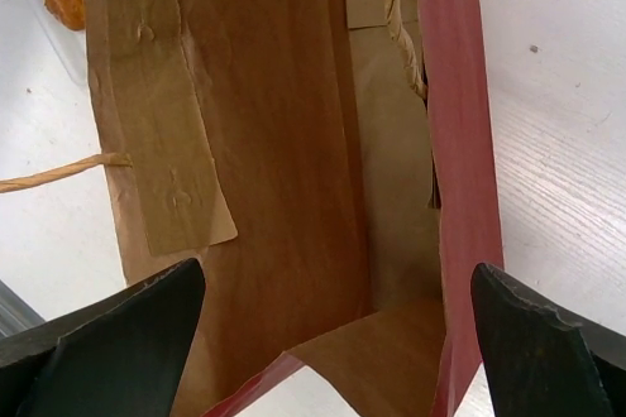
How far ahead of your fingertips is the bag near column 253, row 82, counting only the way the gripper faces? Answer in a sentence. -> Projected onto the approach axis, the distance from the fingertips to the bag comes to 15.7 cm.
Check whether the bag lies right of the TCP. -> No
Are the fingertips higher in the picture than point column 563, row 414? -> Yes.
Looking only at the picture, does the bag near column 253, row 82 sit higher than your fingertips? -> Yes.
